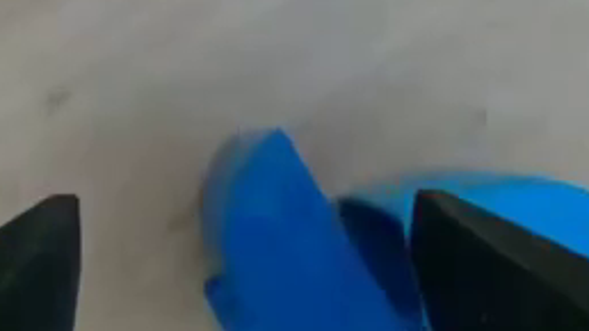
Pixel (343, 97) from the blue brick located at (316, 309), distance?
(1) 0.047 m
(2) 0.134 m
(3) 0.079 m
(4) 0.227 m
1
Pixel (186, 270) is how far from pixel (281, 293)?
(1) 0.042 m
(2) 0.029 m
2
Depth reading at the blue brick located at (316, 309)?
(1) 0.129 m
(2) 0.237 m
1
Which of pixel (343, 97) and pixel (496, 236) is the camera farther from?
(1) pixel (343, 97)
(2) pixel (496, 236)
1
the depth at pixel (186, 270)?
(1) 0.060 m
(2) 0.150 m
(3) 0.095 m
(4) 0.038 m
2
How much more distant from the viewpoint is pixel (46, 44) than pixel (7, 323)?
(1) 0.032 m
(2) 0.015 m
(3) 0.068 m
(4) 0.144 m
3
